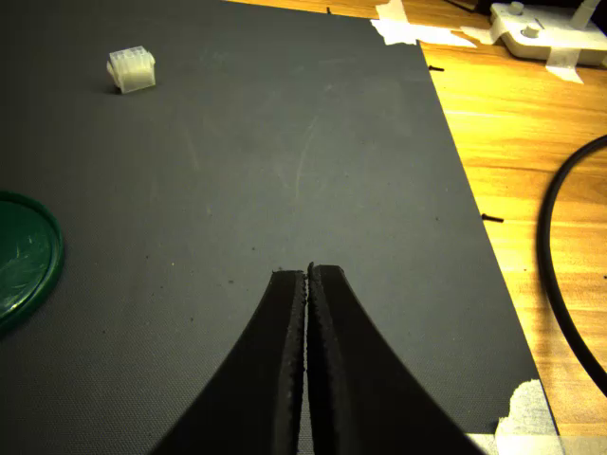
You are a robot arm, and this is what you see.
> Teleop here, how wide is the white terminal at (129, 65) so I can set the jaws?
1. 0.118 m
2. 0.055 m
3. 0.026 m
3.
